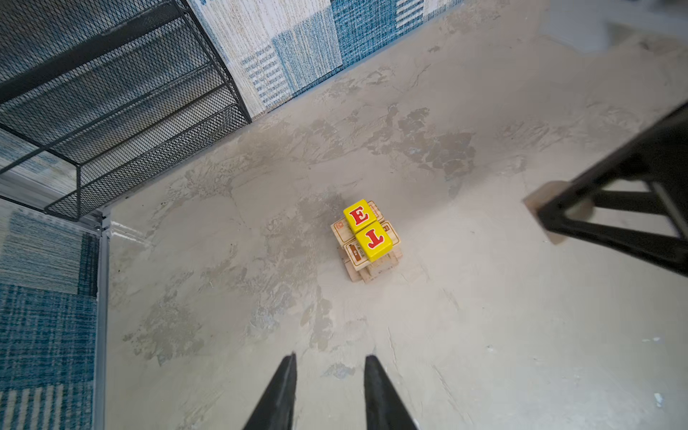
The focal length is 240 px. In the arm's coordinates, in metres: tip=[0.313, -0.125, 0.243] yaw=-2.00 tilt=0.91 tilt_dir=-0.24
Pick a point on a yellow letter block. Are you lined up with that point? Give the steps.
Yellow letter block: pixel (373, 239)
Where the gripper would land if lowered vertically: (372, 330)
Gap right in the picture: about 0.015 m
Gap up in the picture: about 0.084 m
Picture right, in the arm's axes = (cos(yaw), sin(yaw)) = (cos(-2.00), sin(-2.00)) = (-0.416, -0.909)
Picture up, in the arm's axes = (-sin(yaw), cos(yaw)) = (0.909, -0.416)
Move = gap right * picture right + gap up * picture up = 0.015 * (-0.416, -0.909) + 0.084 * (0.909, -0.416) = (0.070, -0.049) m
Target = tip + move = (0.313, -0.125) + (0.070, -0.049) = (0.383, -0.174) m
Length of the move = sqrt(0.070^2 + (-0.049)^2) = 0.085 m
Lined up (within 0.02 m)? 0.085 >= 0.02, so no
